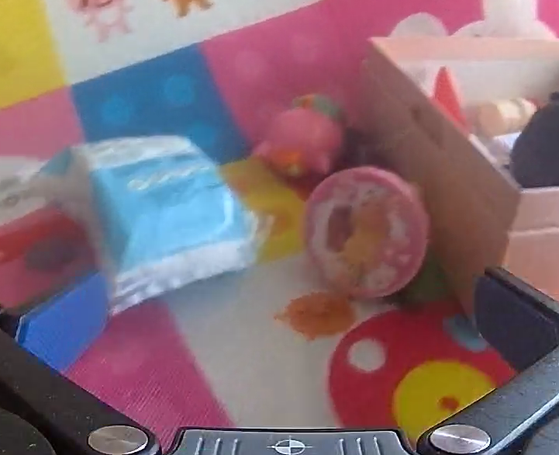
The image puts the disc at (367, 230) at a depth of 24.2 centimetres.
The range from the camera to the surface at (420, 398) is 20.0 centimetres.
The real-world distance between the surface at (477, 105) and the disc at (367, 230) is approximately 18.0 centimetres.
A straight line from the surface at (221, 5) to the surface at (320, 32) would be 7.2 centimetres long.
